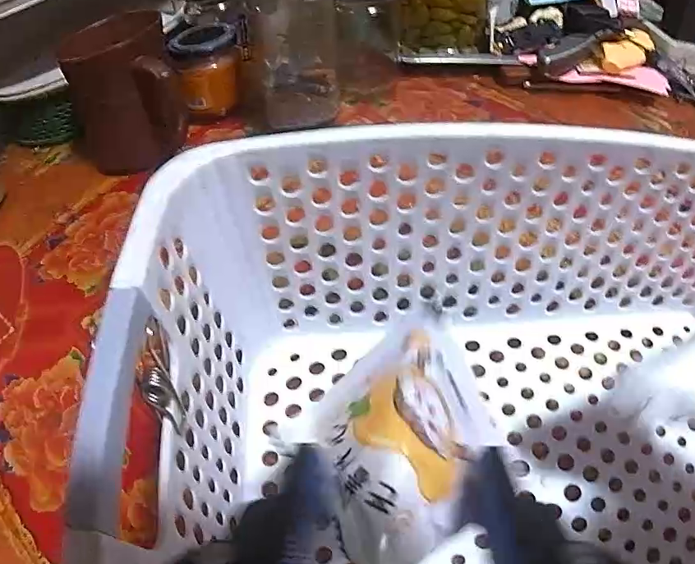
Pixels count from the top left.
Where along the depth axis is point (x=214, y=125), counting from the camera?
Approx. 412 millimeters.
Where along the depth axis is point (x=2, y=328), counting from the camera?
Approx. 294 millimeters.
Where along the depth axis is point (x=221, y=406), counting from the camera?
Approx. 208 millimeters.
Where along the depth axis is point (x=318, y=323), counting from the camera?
Approx. 258 millimeters.
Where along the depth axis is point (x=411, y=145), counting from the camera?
Approx. 188 millimeters.
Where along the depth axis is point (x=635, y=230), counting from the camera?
Approx. 221 millimeters.
